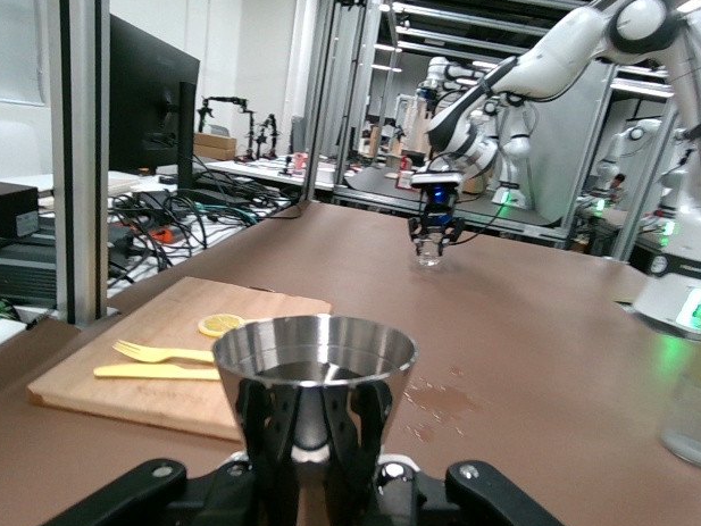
**Question:** distance camera point column 694, row 405
(A) 99.3 centimeters (B) 32.0 centimeters (C) 68.1 centimeters (D) 46.7 centimeters
**Answer:** D

**Question:** Which is farther from the spot the photo was taken from, the steel cup @ column 313, row 385 or point column 311, row 169?
(A) the steel cup @ column 313, row 385 (B) point column 311, row 169
**Answer:** B

**Question:** Measured from the camera, is point column 118, row 389 farther than point column 328, row 281?
(A) No (B) Yes
**Answer:** A

**Question:** Next: point column 74, row 301 or point column 436, row 140, which is closer to the camera?
(A) point column 74, row 301 (B) point column 436, row 140
**Answer:** A

**Question:** I'd like the distance from the camera to point column 562, row 49.
(A) 89.8 centimeters (B) 49.8 centimeters
**Answer:** A

